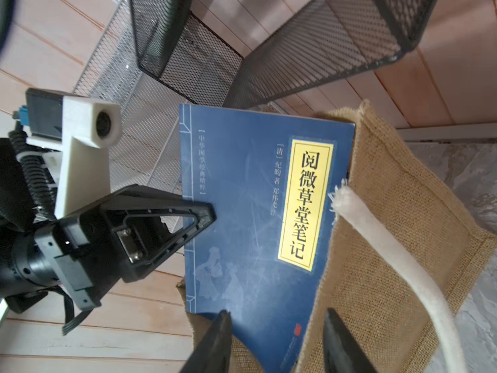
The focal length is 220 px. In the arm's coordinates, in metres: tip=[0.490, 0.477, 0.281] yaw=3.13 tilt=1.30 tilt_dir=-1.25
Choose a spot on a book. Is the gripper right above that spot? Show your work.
Book: at (263, 164)
Where the gripper would land: (475, 364)
Error right in the picture: about -0.005 m
Error up in the picture: about 0.087 m
Picture right, in the arm's axes = (cos(yaw), sin(yaw)) = (cos(3.13), sin(3.13)) = (-1.000, 0.012)
Picture up, in the arm's axes = (-sin(yaw), cos(yaw)) = (-0.012, -1.000)
Move = error right * picture right + error up * picture up = -0.005 * (-1.000, 0.012) + 0.087 * (-0.012, -1.000) = (0.004, -0.087) m
New position = tip + move = (0.490, 0.477) + (0.004, -0.087) = (0.494, 0.390) m
Distance to move = sqrt(0.004^2 + (-0.087)^2) = 0.087 m
Lined up (within 0.02 m)? 0.087 >= 0.02, so no
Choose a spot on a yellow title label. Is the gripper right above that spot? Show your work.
Yellow title label: at (309, 164)
Where the gripper would land: (475, 364)
Error right in the picture: about 0.018 m (measured in the arm's xy plane; from this camera angle, the point appears left of the landing spot)
Error up in the picture: about 0.082 m
Picture right, in the arm's axes = (cos(yaw), sin(yaw)) = (cos(3.13), sin(3.13)) = (-1.000, 0.012)
Picture up, in the arm's axes = (-sin(yaw), cos(yaw)) = (-0.012, -1.000)
Move = error right * picture right + error up * picture up = 0.018 * (-1.000, 0.012) + 0.082 * (-0.012, -1.000) = (-0.019, -0.082) m
New position = tip + move = (0.490, 0.477) + (-0.019, -0.082) = (0.471, 0.395) m
Distance to move = sqrt((-0.019)^2 + (-0.082)^2) = 0.084 m
Lined up (within 0.02 m)? 0.084 >= 0.02, so no
